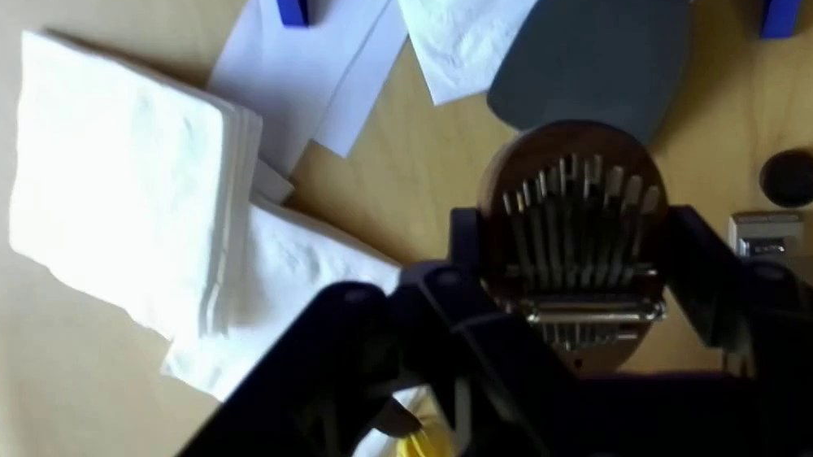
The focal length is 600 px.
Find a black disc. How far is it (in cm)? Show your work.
Position in the image: (792, 178)
Opposite edges: (779, 153), (806, 205)
Size in pixels = sqrt((806 - 779)**2 + (205 - 153)**2) = 59 px
True size ~ 3.2 cm
Depth = focal length * true size / size in pixels = 600 * 3.2 / 59 = 32.5 cm
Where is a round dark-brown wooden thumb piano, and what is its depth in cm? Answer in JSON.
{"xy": [576, 197], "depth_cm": 15.5}
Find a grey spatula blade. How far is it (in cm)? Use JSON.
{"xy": [601, 43], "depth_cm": 30.0}
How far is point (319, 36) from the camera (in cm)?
34.7
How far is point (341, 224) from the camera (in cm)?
38.2
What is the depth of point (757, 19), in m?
0.31
